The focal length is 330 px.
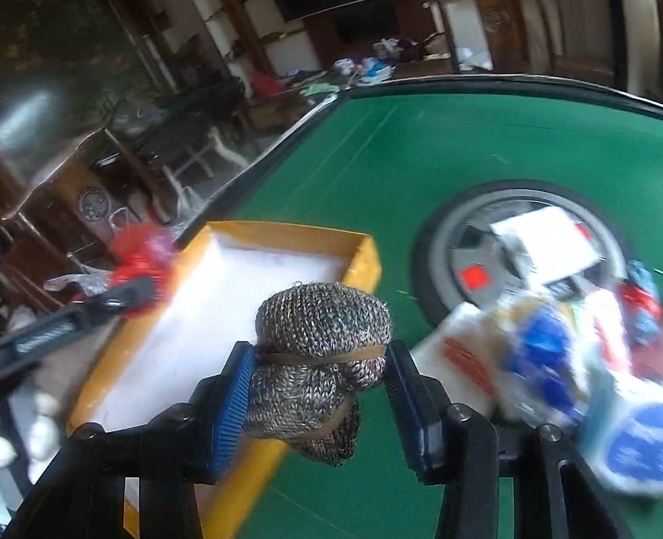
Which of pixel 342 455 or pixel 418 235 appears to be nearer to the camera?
pixel 342 455

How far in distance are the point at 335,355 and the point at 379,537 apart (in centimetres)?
14.2

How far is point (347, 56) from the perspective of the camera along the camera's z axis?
2.214m

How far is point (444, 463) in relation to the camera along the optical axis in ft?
0.221

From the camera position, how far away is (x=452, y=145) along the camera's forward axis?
15.41 inches

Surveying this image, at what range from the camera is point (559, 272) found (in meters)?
0.216

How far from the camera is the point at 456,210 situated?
31.0 cm

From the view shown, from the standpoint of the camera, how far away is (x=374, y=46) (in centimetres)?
204.3

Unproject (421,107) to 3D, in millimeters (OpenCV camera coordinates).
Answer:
(157, -278, 501)

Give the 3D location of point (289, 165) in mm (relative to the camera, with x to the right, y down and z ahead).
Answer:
(-65, -164, 495)

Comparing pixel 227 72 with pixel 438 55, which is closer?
pixel 438 55

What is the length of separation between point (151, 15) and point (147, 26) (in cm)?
14.4

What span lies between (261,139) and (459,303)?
2.769 meters

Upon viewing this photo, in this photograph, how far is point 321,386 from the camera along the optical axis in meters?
0.104

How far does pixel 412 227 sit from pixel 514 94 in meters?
0.379

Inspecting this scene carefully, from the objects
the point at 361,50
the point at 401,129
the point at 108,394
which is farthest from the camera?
the point at 361,50

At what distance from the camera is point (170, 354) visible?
287 mm

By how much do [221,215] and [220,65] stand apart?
3086 millimetres

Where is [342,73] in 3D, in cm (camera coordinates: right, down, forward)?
(9.6, -148.4, 217.4)

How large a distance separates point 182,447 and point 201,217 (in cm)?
44.7

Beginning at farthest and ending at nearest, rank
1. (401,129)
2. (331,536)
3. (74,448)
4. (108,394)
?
1. (401,129)
2. (108,394)
3. (331,536)
4. (74,448)

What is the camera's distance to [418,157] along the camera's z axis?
1.300 ft

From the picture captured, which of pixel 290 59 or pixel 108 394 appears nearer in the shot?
pixel 108 394
